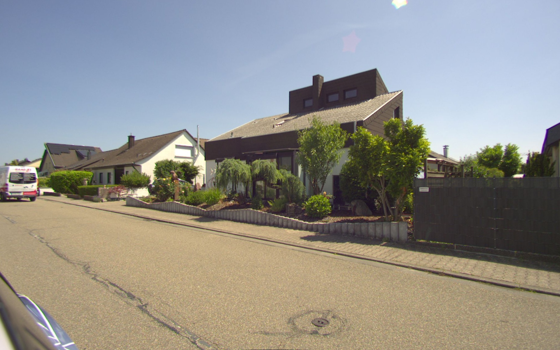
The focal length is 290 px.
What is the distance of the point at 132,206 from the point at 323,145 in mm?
12526

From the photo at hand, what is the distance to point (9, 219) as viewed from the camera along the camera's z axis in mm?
11440

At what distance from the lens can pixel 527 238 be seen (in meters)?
5.54

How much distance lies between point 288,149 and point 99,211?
11.0 metres

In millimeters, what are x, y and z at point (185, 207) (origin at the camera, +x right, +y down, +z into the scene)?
(-4188, 1490, 13477)

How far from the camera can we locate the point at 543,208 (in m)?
5.35

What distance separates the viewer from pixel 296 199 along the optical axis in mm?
11316

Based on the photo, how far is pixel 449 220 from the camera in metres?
6.34

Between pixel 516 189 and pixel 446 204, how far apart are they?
1231 millimetres

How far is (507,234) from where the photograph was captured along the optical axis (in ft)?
18.6

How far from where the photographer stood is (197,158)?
3256 centimetres

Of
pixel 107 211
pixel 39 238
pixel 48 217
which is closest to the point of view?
pixel 39 238

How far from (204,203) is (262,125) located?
889cm

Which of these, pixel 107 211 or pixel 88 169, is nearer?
pixel 107 211

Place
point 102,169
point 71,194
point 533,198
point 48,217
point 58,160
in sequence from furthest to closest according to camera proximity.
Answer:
point 58,160 > point 102,169 > point 71,194 > point 48,217 > point 533,198

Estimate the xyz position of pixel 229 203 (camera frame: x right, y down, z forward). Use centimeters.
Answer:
(-211, 130, 1335)

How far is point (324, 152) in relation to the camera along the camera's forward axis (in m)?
10.9

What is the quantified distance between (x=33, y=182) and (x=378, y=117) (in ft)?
79.0

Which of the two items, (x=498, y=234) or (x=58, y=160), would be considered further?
(x=58, y=160)

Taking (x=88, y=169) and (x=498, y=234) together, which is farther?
(x=88, y=169)

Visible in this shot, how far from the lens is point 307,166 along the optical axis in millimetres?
11637

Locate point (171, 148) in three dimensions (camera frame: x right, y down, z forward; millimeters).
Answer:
(-10884, -2582, 30262)

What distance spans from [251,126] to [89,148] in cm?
6384
